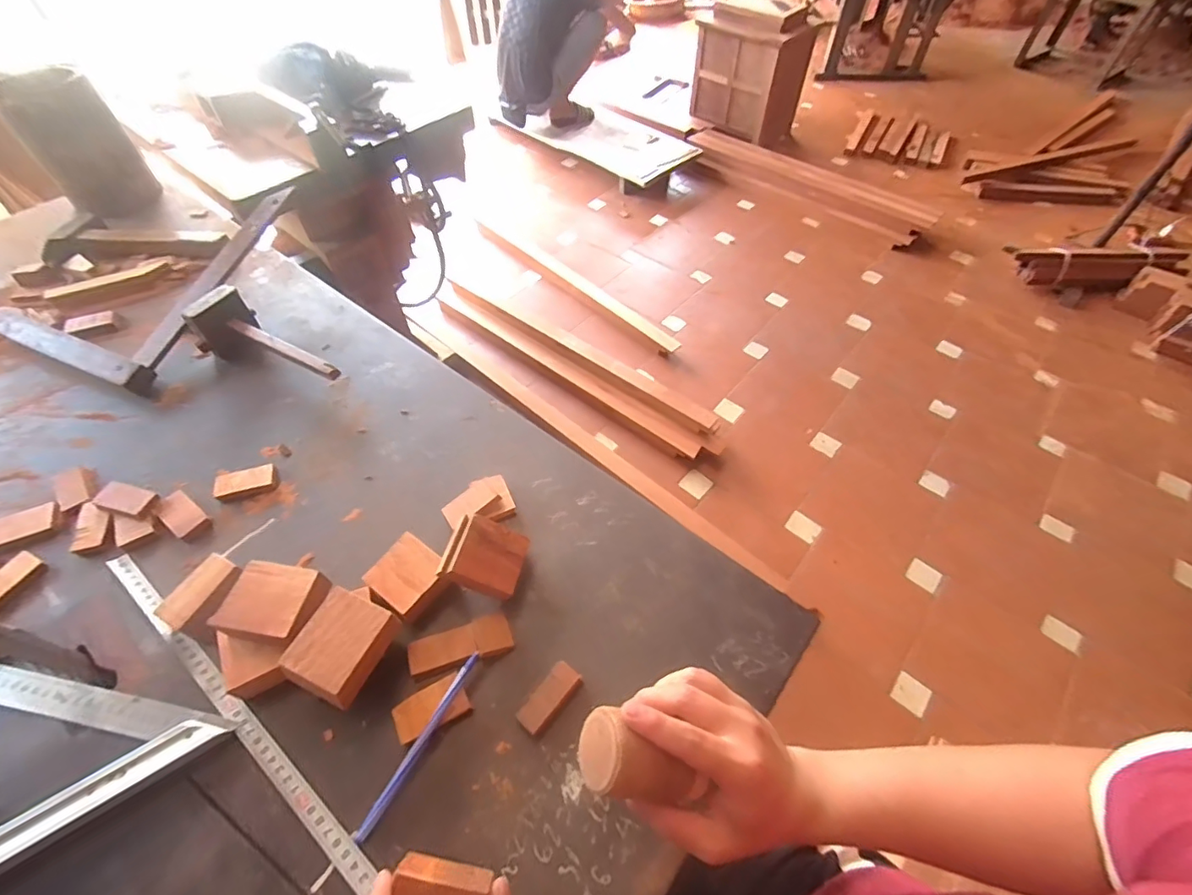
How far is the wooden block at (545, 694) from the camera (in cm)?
40.9
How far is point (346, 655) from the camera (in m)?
0.386
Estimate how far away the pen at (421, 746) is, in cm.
39.1
